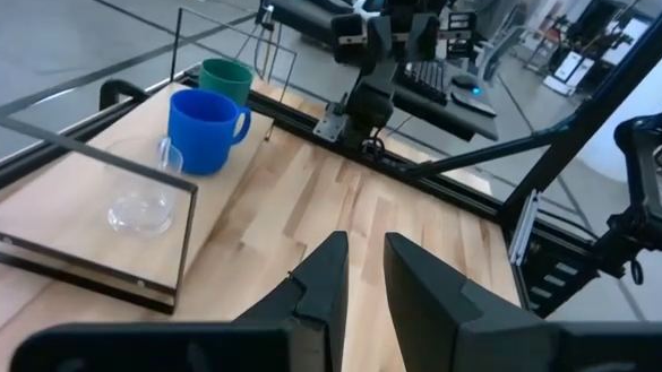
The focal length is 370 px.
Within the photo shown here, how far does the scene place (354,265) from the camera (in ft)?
1.780

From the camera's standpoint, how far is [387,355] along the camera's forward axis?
0.443m

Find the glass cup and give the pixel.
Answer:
(144, 207)

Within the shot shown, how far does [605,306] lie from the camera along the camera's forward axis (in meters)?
2.148

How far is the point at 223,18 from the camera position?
363.7 centimetres

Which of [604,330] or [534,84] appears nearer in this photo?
[604,330]

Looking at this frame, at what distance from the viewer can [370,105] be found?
2.284 ft

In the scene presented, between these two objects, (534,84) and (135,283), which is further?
(534,84)

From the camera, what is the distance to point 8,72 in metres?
1.964

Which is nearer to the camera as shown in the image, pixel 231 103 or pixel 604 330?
pixel 604 330

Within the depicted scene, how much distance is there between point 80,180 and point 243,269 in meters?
0.218

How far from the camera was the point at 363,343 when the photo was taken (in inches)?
17.56

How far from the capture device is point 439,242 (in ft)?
2.157

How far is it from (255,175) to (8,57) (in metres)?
2.346

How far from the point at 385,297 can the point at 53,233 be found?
0.399 meters

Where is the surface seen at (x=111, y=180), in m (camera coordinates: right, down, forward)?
(-0.266, -0.007, 0.443)

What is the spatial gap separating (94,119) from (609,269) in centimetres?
102.9

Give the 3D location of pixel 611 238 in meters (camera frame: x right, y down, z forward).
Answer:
(0.591, 0.110, 0.760)
